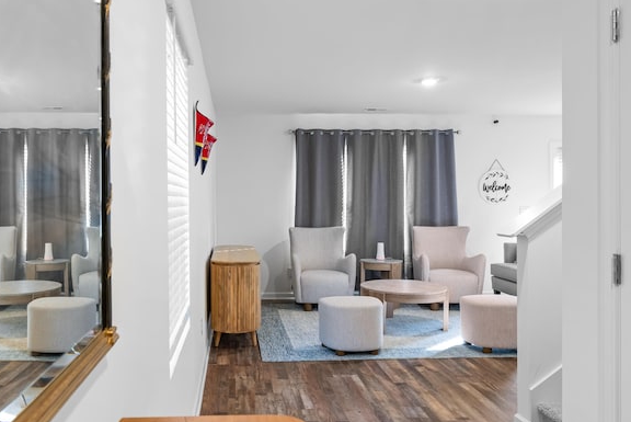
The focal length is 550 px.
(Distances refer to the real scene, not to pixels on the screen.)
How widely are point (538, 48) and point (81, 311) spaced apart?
4213 mm

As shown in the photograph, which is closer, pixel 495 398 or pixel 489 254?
pixel 495 398

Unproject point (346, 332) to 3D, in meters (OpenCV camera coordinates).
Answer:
(0.27, 1.05, 4.76)

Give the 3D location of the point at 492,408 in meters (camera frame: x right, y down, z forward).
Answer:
(1.14, 1.27, 3.59)

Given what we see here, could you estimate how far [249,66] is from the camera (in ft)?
15.3

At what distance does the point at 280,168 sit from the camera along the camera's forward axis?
745 cm

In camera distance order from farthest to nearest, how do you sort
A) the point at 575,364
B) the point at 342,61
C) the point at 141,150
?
the point at 342,61, the point at 575,364, the point at 141,150

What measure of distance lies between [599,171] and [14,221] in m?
1.69

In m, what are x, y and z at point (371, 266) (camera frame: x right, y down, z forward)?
(0.72, 0.71, 7.03)

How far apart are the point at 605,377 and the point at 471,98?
5.02 metres

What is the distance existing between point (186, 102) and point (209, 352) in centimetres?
255

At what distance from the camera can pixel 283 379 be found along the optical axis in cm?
414

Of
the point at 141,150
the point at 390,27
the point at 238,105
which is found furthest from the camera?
the point at 238,105

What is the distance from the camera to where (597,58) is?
178 centimetres

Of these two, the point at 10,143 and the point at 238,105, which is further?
the point at 238,105

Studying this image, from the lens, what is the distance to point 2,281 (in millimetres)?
605

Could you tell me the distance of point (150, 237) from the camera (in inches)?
66.4

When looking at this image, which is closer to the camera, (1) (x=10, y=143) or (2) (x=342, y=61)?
(1) (x=10, y=143)

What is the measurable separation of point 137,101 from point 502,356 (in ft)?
13.8

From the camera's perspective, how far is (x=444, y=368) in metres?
4.43

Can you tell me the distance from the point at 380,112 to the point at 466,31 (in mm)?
3615

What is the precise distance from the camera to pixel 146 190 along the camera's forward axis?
1618 millimetres

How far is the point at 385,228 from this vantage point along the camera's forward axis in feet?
24.3
